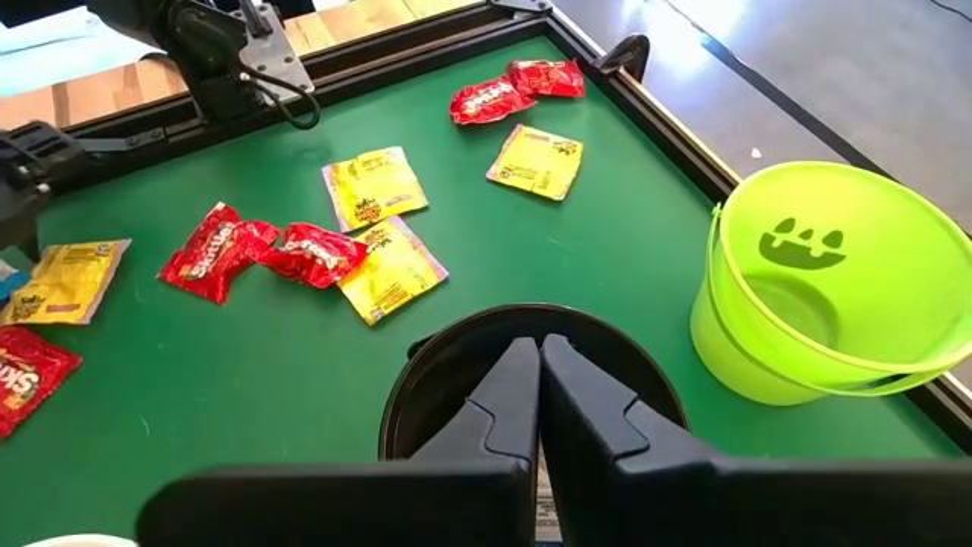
Input: will need to grip the red packet at [228, 243], how wide is it
Output: 7.3 cm
Input: The red packet at [228, 243] from the black bucket at [453, 357], distance?
Output: 25.7 cm
